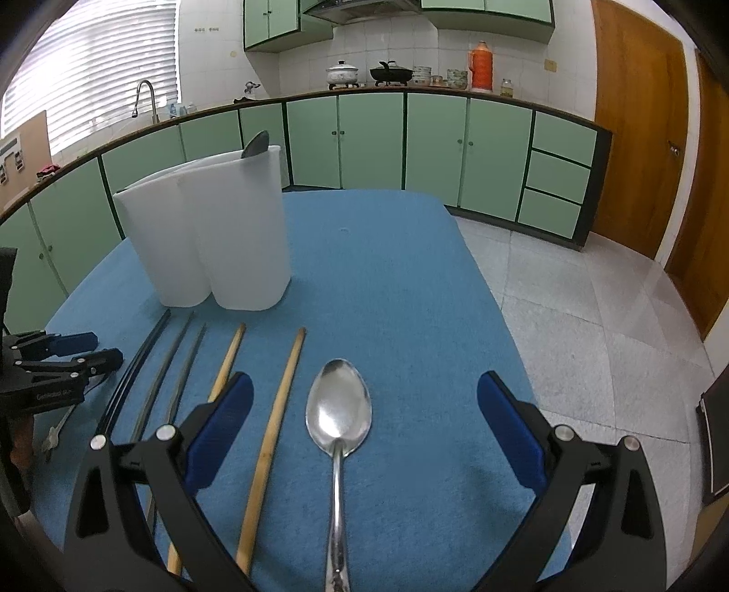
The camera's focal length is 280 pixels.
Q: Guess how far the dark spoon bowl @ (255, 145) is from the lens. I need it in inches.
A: That's 5.8 in.
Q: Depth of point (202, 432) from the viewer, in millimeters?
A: 67 mm from the camera.
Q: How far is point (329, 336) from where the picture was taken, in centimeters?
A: 19.8 cm.
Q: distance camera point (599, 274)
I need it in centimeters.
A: About 116.7 cm from the camera.
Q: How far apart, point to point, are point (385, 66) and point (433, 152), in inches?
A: It's about 26.2 in.
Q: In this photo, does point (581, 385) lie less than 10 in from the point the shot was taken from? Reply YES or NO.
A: NO
